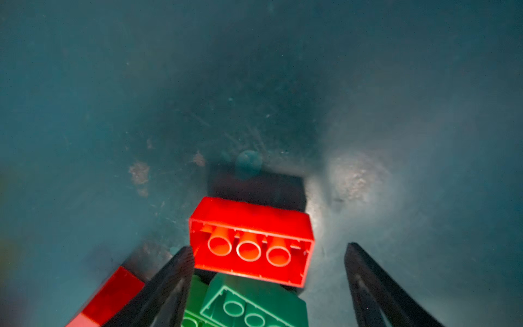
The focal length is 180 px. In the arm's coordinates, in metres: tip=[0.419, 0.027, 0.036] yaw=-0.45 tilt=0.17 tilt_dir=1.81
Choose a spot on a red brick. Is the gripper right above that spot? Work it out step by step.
Red brick: at (252, 226)
Spot straight below the gripper: (260, 256)
Gap right in the picture ≈ -0.003 m
Gap up in the picture ≈ 0.016 m
Picture right, in the arm's axes = (cos(yaw), sin(yaw)) = (cos(-0.45), sin(-0.45)) = (0.900, -0.435)
Picture up, in the arm's axes = (-sin(yaw), cos(yaw)) = (0.435, 0.900)
Move = gap right * picture right + gap up * picture up = -0.003 * (0.900, -0.435) + 0.016 * (0.435, 0.900) = (0.004, 0.016) m
Goal = tip + move = (0.419, 0.027) + (0.004, 0.016) = (0.423, 0.043) m
Length of the move = sqrt(0.004^2 + 0.016^2) = 0.016 m
Lined up (within 0.02 m)? 0.016 < 0.02, so yes
